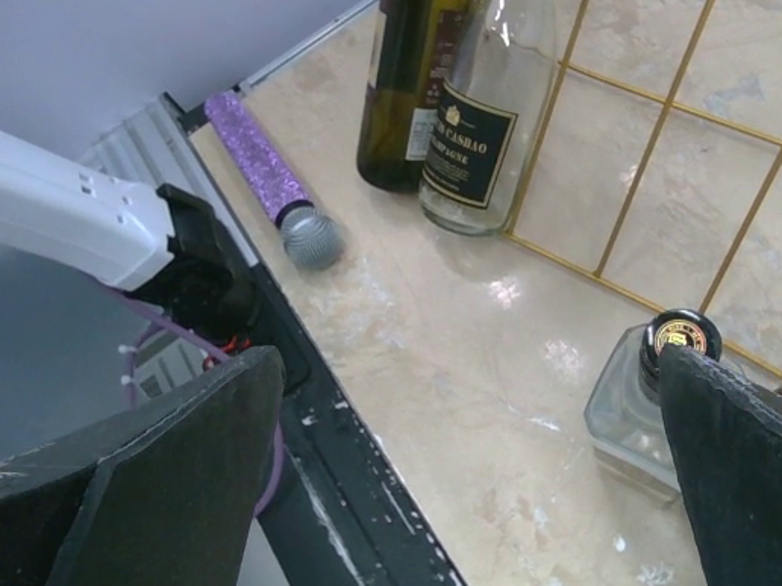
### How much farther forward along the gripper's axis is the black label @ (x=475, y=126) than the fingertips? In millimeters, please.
334 millimeters

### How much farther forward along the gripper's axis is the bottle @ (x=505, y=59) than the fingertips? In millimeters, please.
359 millimeters

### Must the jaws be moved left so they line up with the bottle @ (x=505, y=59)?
No

